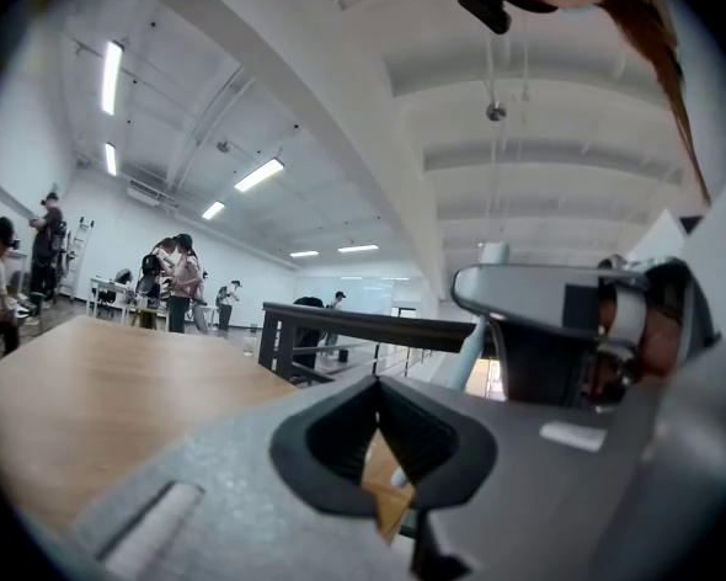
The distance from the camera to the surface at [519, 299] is 0.2 ft.
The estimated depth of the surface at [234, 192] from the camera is 11.2 ft.
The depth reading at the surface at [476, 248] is 14.3 ft.
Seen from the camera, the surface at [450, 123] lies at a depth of 5.8 ft.
